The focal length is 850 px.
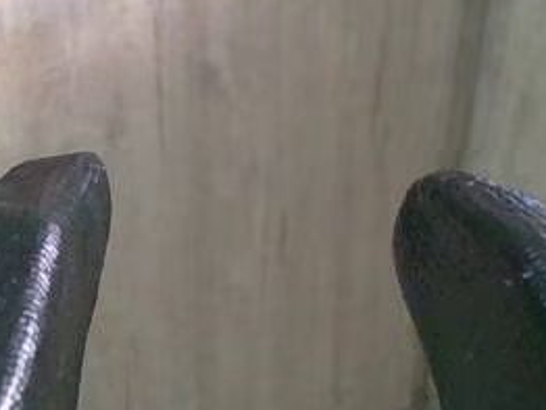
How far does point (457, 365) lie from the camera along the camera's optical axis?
0.089 m

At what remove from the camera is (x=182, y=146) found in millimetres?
709

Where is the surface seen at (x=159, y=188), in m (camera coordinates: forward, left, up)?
(0.719, 0.097, 0.015)

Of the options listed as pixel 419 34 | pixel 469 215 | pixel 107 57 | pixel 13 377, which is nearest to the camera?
pixel 13 377

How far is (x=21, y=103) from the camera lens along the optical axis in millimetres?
611

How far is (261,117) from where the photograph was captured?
2.425ft

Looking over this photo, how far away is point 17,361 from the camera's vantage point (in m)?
0.061

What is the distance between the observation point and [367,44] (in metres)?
0.763

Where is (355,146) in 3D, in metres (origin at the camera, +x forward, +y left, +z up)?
(0.817, -0.077, 0.057)

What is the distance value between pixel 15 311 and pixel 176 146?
64.7 cm

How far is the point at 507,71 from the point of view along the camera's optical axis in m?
0.839

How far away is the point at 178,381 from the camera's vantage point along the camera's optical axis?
0.853 meters

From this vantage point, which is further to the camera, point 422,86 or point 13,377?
point 422,86

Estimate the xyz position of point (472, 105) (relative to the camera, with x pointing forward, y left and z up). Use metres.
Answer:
(0.873, -0.200, 0.103)

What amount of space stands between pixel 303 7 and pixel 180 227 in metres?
0.220

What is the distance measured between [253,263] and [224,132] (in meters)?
0.154

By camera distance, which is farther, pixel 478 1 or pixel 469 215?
pixel 478 1

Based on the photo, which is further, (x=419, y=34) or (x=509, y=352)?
(x=419, y=34)

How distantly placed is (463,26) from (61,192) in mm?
778

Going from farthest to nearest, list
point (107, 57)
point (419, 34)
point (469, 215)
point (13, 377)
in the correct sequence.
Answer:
point (419, 34) > point (107, 57) > point (469, 215) > point (13, 377)

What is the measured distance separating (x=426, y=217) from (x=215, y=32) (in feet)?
1.948

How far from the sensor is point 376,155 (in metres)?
0.837
